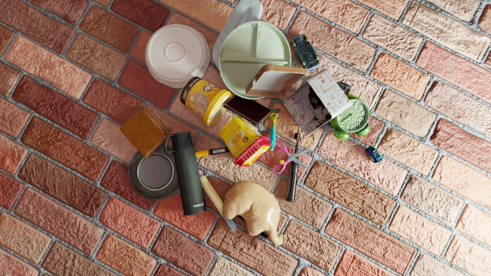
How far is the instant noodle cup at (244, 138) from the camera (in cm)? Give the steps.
Edges: (227, 122), (258, 158)
Physical size across the line of sight: about 13.9 cm
Size in the image = sqrt((258 - 227)^2 + (158 - 122)^2) = 48 px
Focal length: about 350 px
Depth = focal length * physical size / size in the image = 350 * 13.9 / 48 = 101.4 cm
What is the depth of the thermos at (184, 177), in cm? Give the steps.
Edges: (175, 133), (197, 213)
Physical size across the line of sight: about 24.8 cm
Size in the image = sqrt((197 - 175)^2 + (213 - 133)^2) = 83 px
Depth = focal length * physical size / size in the image = 350 * 24.8 / 83 = 104.6 cm
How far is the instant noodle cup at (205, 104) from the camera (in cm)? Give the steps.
Edges: (185, 85), (224, 112)
Physical size across the line of sight: about 14.1 cm
Size in the image = sqrt((224 - 185)^2 + (112 - 85)^2) = 47 px
Depth = focal length * physical size / size in the image = 350 * 14.1 / 47 = 105.0 cm
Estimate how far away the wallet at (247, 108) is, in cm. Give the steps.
Edges: (229, 98), (265, 118)
Physical size across the line of sight: about 12.2 cm
Size in the image = sqrt((265 - 229)^2 + (118 - 98)^2) = 41 px
Depth = focal length * physical size / size in the image = 350 * 12.2 / 41 = 104.1 cm
